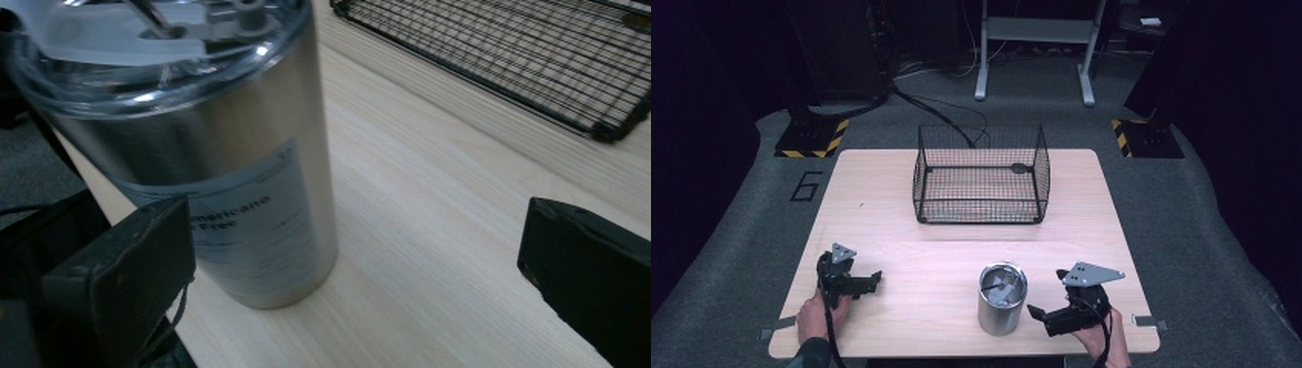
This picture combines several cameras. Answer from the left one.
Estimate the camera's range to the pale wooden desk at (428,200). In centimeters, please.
Roughly 24.5 centimeters from the viewpoint.

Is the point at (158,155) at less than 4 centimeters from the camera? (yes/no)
no

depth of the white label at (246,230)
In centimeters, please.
Its depth is about 13.2 centimeters.

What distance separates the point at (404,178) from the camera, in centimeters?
Somewhere near 25.7 centimeters.

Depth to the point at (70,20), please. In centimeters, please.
10.3 centimeters.

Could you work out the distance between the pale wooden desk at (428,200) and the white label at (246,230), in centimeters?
About 15.7 centimeters.

